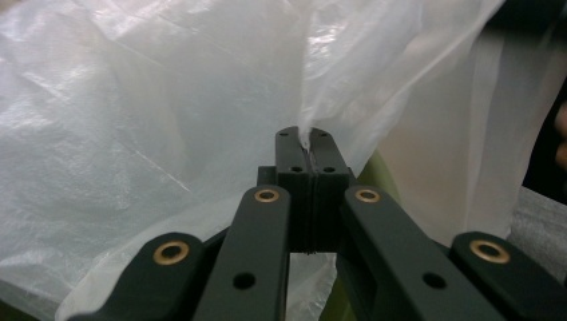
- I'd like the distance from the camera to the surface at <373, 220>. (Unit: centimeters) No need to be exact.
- I'd say 7 centimeters.
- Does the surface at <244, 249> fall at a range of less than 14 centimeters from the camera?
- yes
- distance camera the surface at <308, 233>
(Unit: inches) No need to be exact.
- 4 inches, roughly.
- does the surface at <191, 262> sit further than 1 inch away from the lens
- yes
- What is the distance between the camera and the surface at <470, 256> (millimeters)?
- I'd say 62 millimeters.
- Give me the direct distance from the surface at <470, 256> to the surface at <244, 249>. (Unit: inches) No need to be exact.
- approx 2 inches
